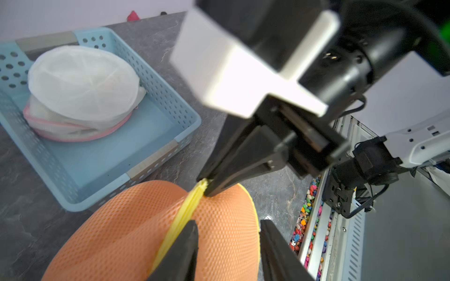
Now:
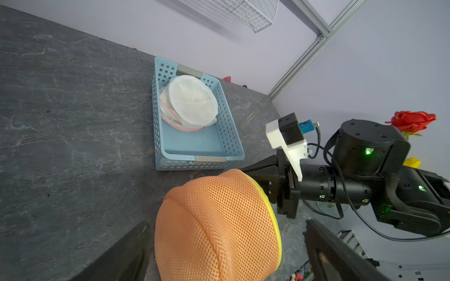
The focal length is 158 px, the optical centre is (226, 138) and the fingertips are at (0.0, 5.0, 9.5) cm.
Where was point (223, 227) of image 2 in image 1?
out of view
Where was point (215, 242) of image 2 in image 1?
out of view
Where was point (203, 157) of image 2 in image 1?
[140, 164]
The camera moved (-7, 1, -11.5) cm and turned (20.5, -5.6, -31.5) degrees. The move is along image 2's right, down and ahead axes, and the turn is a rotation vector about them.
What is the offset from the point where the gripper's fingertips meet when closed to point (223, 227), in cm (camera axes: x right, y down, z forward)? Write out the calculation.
Same point in image 1: out of view, so can't triangulate
Estimated depth ~ 17.5 cm
Right of the camera ~ -0.4 cm
Down from the camera ~ 9.2 cm
Offset = (right, down, depth) - fingertips = (-0.4, 9.2, 17.5) - (0.0, 5.0, 9.5) = (-0.4, 4.2, 8.0) cm
Between the fingers? no
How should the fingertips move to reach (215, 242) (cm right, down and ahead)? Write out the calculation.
Same point in image 1: out of view, so can't triangulate
Estimated depth ~ 16.1 cm
Right of the camera ~ -1.1 cm
Down from the camera ~ 9.9 cm
Offset = (right, down, depth) - fingertips = (-1.1, 9.9, 16.1) - (0.0, 5.0, 9.5) = (-1.1, 4.9, 6.6) cm
Between the fingers? no
